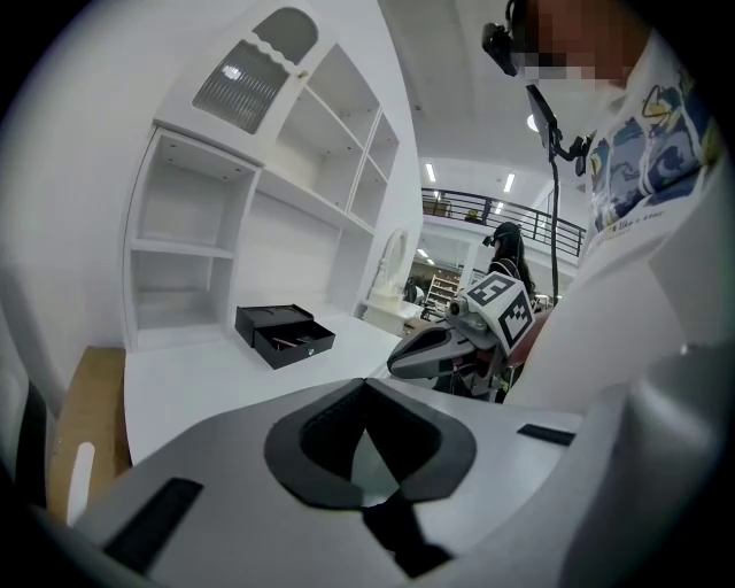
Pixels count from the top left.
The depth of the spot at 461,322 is 0.21m.
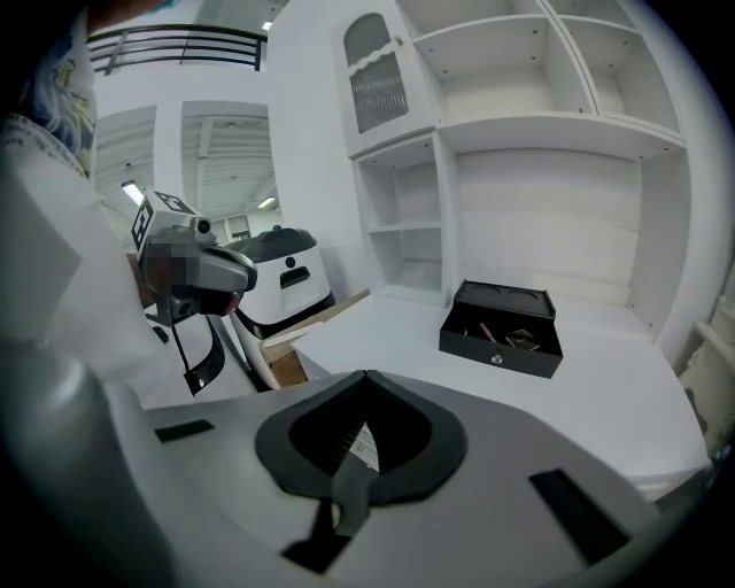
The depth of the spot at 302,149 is 0.93m.
